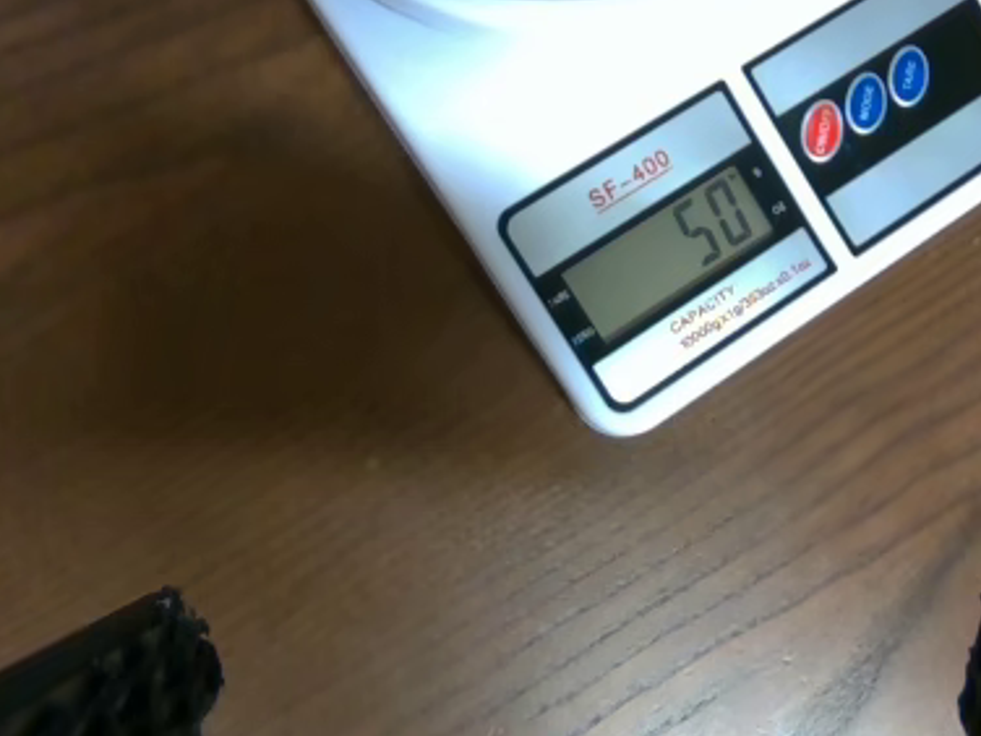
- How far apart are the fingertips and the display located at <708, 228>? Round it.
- 13 centimeters
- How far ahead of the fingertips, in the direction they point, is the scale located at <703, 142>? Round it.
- 14 centimeters
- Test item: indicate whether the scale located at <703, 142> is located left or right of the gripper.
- right
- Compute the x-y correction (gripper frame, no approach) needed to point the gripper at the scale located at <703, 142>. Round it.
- right: 3 centimeters, up: 3 centimeters
